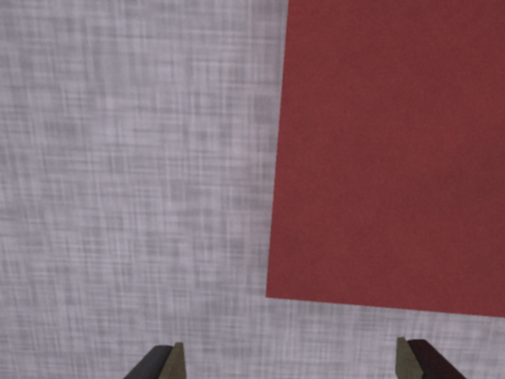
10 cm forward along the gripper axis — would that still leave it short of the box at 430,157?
No
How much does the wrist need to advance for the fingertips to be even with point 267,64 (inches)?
3.0 in
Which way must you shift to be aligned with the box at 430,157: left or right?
Right
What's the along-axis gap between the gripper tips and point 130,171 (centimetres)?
7.7 cm
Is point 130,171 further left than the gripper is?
Yes
